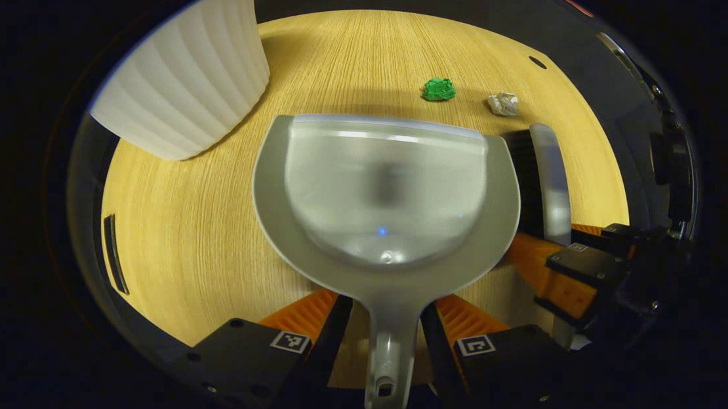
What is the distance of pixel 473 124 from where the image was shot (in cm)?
19.6

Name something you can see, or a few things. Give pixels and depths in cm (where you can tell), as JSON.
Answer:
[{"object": "white ribbed bin", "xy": [181, 80]}, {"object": "dustpan", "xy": [384, 191], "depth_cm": 16.0}]

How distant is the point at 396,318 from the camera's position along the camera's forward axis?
0.101 m

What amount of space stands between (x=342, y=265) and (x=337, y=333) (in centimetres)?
5.9

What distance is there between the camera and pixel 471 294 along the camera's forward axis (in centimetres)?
15.8

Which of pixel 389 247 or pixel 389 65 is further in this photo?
pixel 389 65

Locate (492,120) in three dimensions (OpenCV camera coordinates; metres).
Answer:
(0.154, -0.116, 0.199)

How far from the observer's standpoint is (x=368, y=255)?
5.86 inches

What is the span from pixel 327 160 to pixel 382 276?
0.357 ft

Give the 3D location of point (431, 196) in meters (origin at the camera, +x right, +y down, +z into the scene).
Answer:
(0.053, -0.007, 0.158)

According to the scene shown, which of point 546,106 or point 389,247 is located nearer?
point 389,247

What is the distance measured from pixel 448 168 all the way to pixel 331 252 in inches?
4.75

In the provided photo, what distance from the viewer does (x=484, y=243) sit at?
13.3 cm

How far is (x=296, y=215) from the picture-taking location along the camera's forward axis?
0.155 meters

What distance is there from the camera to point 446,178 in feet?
0.524

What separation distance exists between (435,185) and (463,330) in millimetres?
122

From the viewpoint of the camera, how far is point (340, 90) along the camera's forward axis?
202 mm
